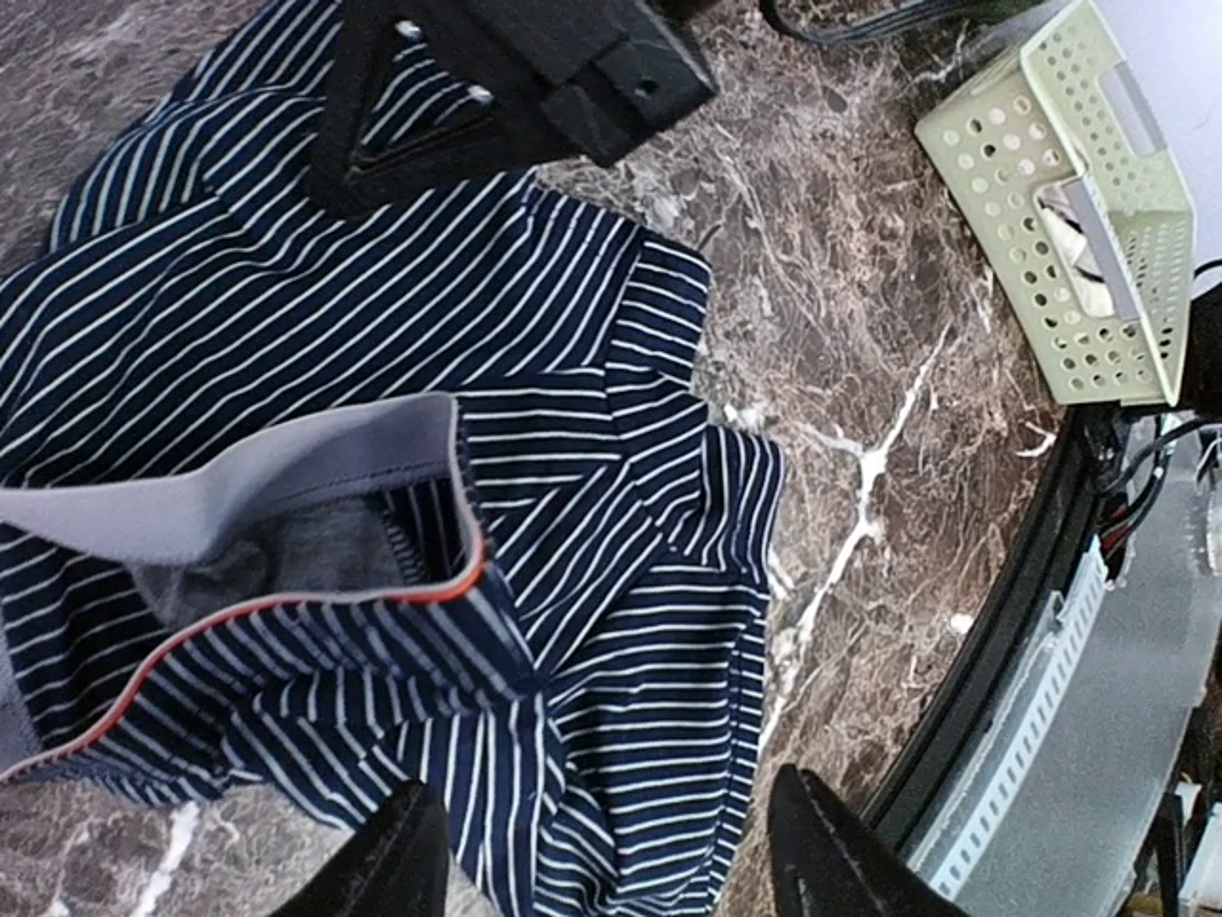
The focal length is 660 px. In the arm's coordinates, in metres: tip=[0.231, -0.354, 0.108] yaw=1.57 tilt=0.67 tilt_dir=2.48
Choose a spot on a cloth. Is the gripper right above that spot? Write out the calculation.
Cloth: pixel (558, 667)
Going straight down, the gripper lands at: (496, 710)
Offset right in the picture: about 0.027 m
Offset up in the picture: about 0.002 m
Picture right, in the arm's axes = (cos(yaw), sin(yaw)) = (cos(1.57), sin(1.57)) = (0.001, 1.000)
Picture up, in the arm's axes = (-sin(yaw), cos(yaw)) = (-1.000, 0.001)
Move = offset right * picture right + offset up * picture up = 0.027 * (0.001, 1.000) + 0.002 * (-1.000, 0.001) = (-0.002, 0.027) m
New position = tip + move = (0.231, -0.354) + (-0.002, 0.027) = (0.229, -0.327) m
Distance to move = sqrt((-0.002)^2 + 0.027^2) = 0.027 m
Lined up (within 0.02 m)? 0.027 >= 0.02, so no
